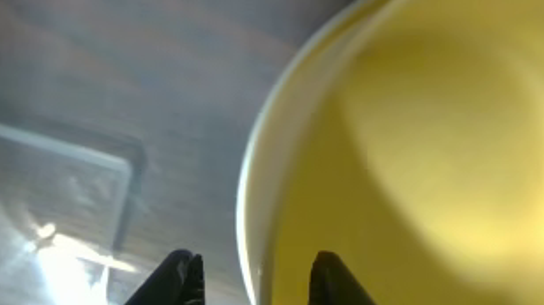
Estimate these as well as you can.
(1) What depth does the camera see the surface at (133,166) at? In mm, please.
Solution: 200
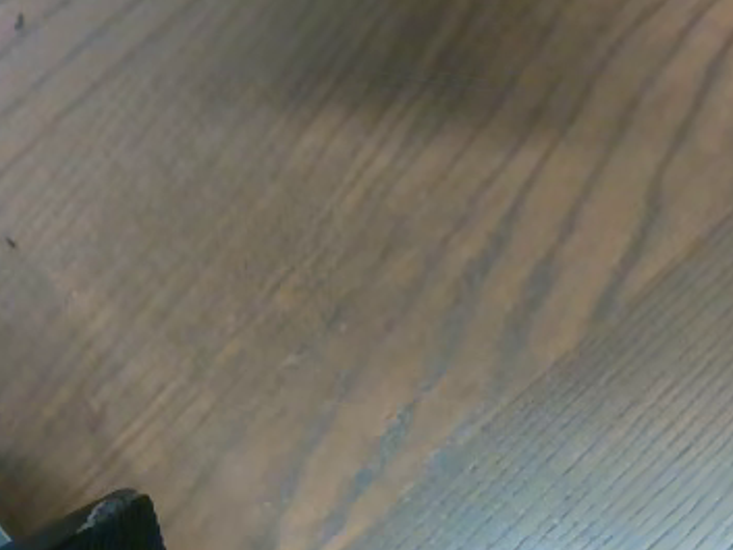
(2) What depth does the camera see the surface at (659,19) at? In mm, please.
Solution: 222
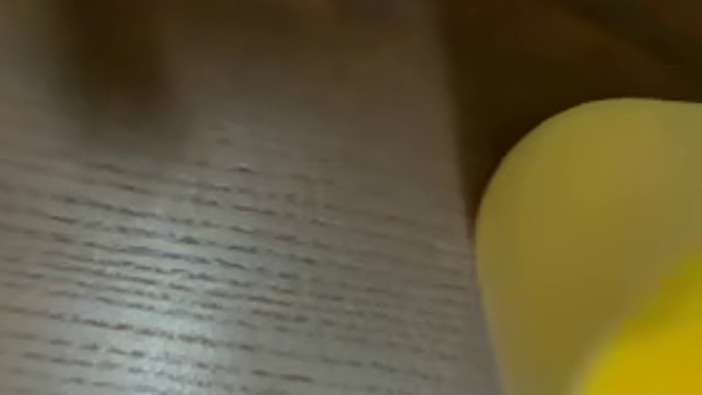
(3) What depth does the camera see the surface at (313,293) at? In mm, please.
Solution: 176
